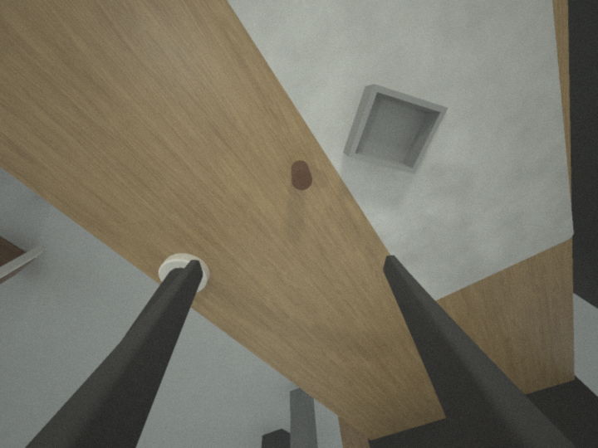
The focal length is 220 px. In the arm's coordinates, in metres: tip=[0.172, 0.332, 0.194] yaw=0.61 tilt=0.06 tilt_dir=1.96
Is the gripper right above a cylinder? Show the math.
Cylinder: pixel (301, 175)
Spot straight below the gripper: (289, 165)
Gap right in the picture ≈ 0.015 m
Gap up in the picture ≈ 0.001 m
Picture right, in the arm's axes = (cos(yaw), sin(yaw)) = (cos(0.61), sin(0.61)) = (0.820, 0.573)
Picture up, in the arm's axes = (-sin(yaw), cos(yaw)) = (-0.573, 0.820)
Move = gap right × picture right + gap up × picture up = 0.015 × (0.820, 0.573) + 0.001 × (-0.573, 0.820) = (0.012, 0.009) m
Goal = tip + move = (0.172, 0.332) + (0.012, 0.009) = (0.184, 0.341) m
Length of the move = √(0.012² + 0.009²) = 0.015 m
Lined up (within 0.02 m)? 0.015 < 0.02, so yes
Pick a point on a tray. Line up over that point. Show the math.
Tray: pixel (393, 129)
Spot straight below the gripper: (289, 165)
Gap right in the picture ≈ 0.156 m
Gap up in the picture ≈ 0.052 m
Picture right, in the arm's axes = (cos(yaw), sin(yaw)) = (cos(0.61), sin(0.61)) = (0.820, 0.573)
Picture up, in the arm's axes = (-sin(yaw), cos(yaw)) = (-0.573, 0.820)
Move = gap right × picture right + gap up × picture up = 0.156 × (0.820, 0.573) + 0.052 × (-0.573, 0.820) = (0.098, 0.132) m
Goal = tip + move = (0.172, 0.332) + (0.098, 0.132) = (0.270, 0.464) m
Length of the move = √(0.098² + 0.132²) = 0.164 m
Lined up already (within 0.02 m)? 0.164 ≥ 0.02, so no
